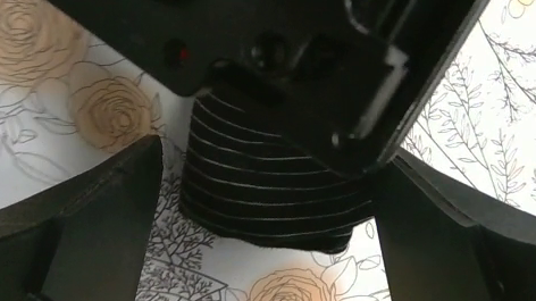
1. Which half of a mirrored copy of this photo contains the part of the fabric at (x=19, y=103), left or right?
right
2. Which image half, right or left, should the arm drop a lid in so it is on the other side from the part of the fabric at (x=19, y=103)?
right
